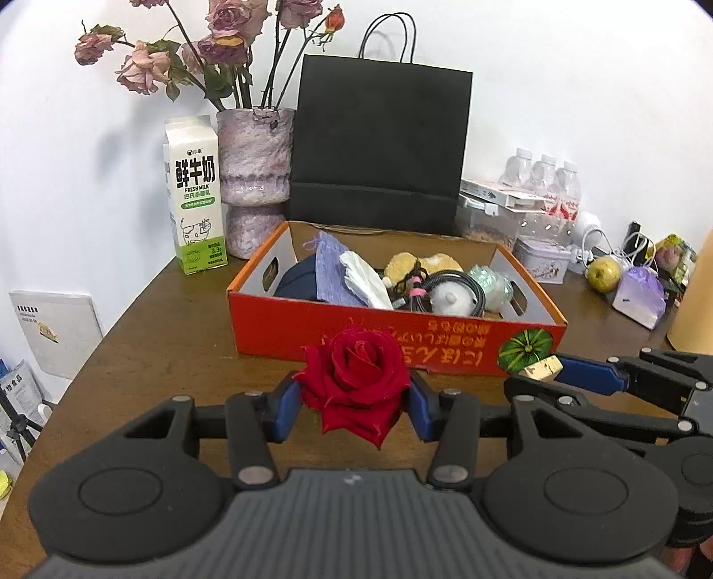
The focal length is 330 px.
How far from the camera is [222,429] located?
0.301 feet

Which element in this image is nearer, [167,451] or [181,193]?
[167,451]

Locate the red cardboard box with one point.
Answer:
(334, 330)

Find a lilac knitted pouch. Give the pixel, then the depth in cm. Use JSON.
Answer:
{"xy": [330, 272], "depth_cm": 37.1}

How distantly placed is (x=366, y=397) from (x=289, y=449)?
137mm

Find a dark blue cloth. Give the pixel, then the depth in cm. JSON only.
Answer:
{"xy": [296, 283], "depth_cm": 36.2}

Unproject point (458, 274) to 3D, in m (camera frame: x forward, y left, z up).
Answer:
(0.382, -0.124, 0.026)

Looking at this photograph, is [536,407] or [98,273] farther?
[98,273]

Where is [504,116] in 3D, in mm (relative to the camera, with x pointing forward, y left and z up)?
(518, -287, 342)

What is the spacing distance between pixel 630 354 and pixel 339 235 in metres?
0.474

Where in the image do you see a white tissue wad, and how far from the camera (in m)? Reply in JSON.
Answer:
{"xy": [365, 279], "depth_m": 0.360}

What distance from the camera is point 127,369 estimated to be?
0.902ft

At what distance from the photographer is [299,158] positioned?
1.481ft

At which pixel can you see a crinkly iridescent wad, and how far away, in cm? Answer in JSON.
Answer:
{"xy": [490, 281], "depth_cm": 39.5}

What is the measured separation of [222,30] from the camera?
0.882ft

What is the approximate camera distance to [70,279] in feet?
2.063

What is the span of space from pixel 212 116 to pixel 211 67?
0.474 feet

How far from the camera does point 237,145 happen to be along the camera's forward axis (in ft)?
1.364

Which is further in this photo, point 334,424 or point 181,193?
point 181,193

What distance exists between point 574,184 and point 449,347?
51.6 centimetres

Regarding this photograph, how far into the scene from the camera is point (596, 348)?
36.1 cm

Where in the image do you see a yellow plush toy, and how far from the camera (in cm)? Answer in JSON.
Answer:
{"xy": [402, 266], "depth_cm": 41.8}

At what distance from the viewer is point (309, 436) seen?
0.240m
